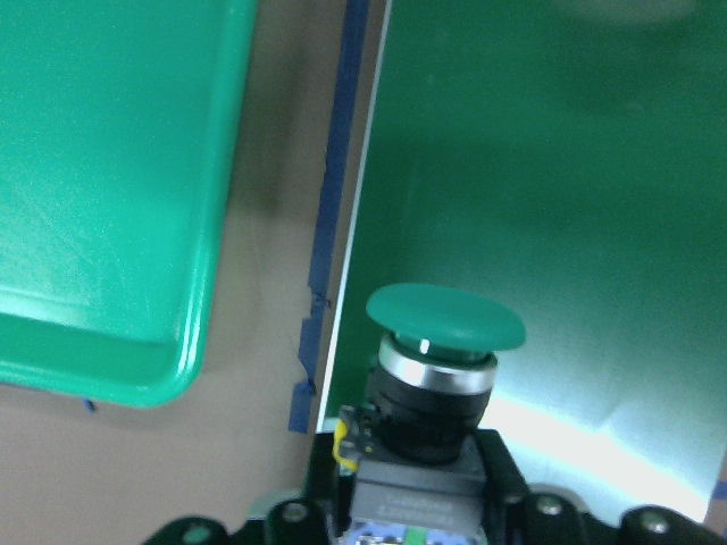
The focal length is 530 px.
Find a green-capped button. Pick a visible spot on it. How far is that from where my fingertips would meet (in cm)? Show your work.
Where the fingertips would meet: pixel (404, 462), depth ≈ 16.0 cm
Green-capped button: pixel (450, 318), depth ≈ 13.4 cm
Ahead = object depth − fingertip depth = 13.4 − 16.0 = -2.6 cm
Right of the fingertips ≈ 1.0 cm
Down from the fingertips ≈ -4.6 cm
Total distance = √(ahead² + right² + down²) = √((-2.6)² + 1.0² + (-4.6)²) = 5.4 cm
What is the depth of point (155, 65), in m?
0.237
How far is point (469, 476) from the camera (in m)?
0.127
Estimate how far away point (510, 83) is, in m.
0.176
